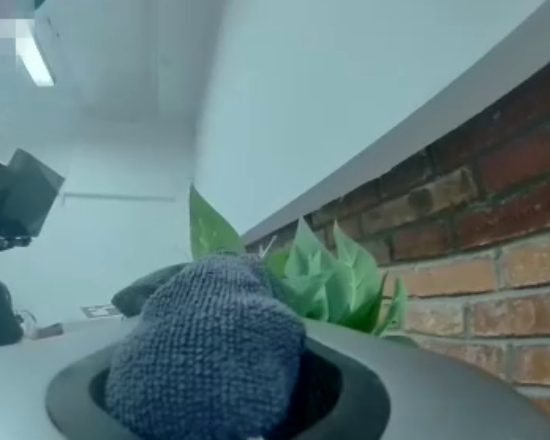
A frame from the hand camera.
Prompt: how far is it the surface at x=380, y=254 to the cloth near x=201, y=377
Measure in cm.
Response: 47.0 cm

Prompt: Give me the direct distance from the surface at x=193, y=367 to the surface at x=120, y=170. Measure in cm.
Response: 282.3 cm

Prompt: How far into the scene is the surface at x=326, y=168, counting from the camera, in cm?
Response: 38.7 cm

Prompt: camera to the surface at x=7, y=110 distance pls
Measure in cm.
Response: 173.0 cm

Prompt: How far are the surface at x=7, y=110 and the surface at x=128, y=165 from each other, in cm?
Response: 214.7 cm

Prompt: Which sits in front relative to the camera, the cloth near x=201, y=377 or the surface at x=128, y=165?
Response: the cloth near x=201, y=377

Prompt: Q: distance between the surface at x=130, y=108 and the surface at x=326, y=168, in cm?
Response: 288.0 cm

